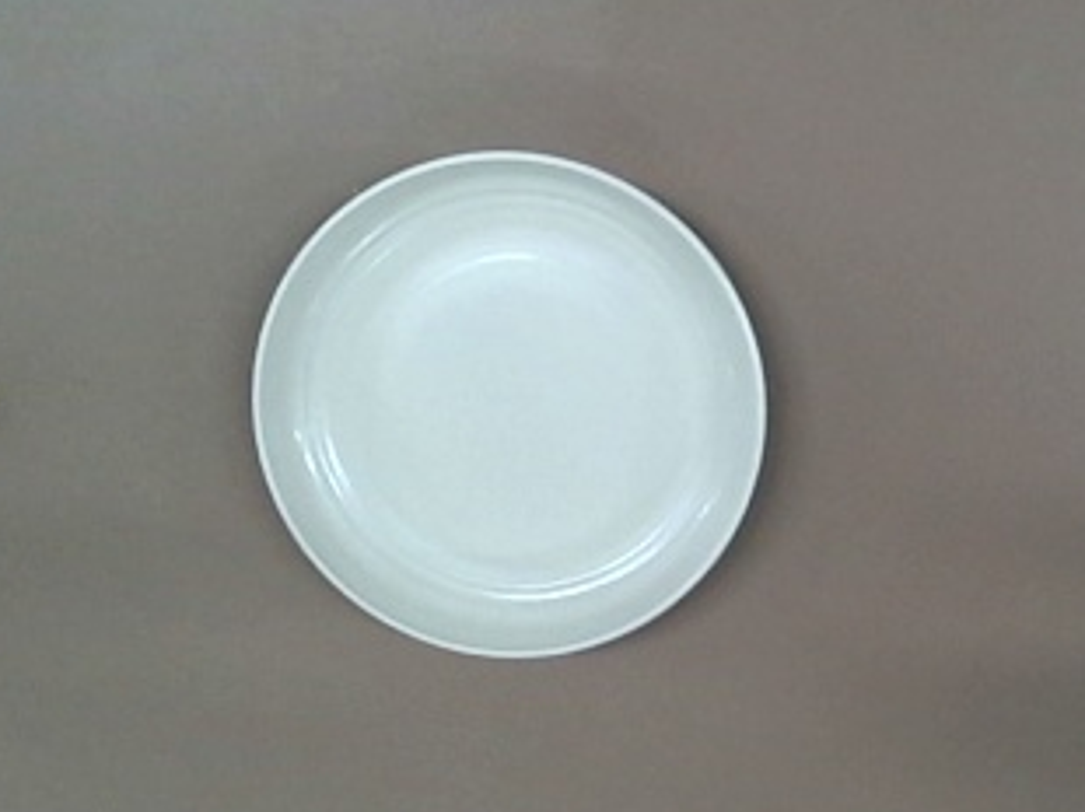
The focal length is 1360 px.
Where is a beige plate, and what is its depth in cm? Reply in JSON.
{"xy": [509, 407], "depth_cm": 54.4}
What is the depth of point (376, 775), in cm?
57.2
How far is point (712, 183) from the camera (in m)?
0.535
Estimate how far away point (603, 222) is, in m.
0.527
